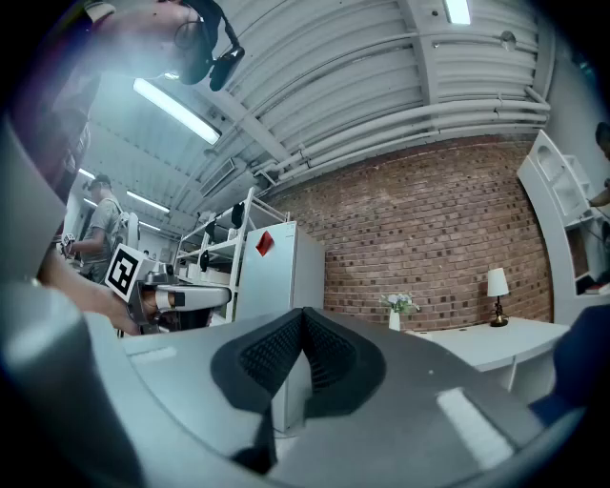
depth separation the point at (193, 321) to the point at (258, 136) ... 1364 mm
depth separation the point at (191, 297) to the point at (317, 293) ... 992 mm
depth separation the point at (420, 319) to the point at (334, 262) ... 547 mm
